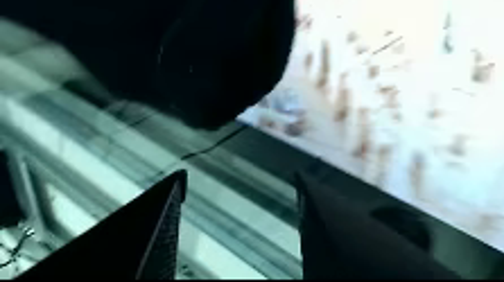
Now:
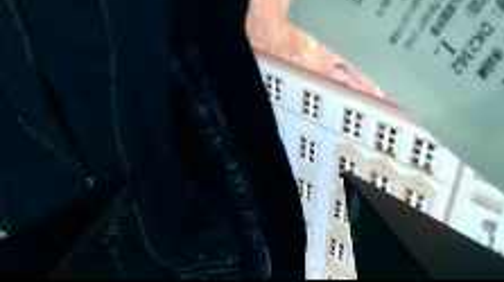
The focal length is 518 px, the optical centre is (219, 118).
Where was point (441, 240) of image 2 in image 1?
on the gripper
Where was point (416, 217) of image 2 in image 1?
on the gripper
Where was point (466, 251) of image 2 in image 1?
on the gripper
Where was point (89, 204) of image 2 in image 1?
on the gripper
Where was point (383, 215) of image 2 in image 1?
on the gripper
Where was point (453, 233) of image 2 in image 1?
on the gripper
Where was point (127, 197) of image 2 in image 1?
on the gripper
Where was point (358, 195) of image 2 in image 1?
on the gripper
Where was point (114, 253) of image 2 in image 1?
on the gripper
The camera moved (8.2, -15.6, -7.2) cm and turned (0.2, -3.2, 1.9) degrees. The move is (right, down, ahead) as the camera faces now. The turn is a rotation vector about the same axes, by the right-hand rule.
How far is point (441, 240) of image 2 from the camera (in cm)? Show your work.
Match in image 1: it moves with the camera, so can't triangulate
Depth ≈ 11.6 cm
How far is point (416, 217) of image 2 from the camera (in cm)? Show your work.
Match in image 1: it moves with the camera, so can't triangulate
Depth ≈ 12.9 cm
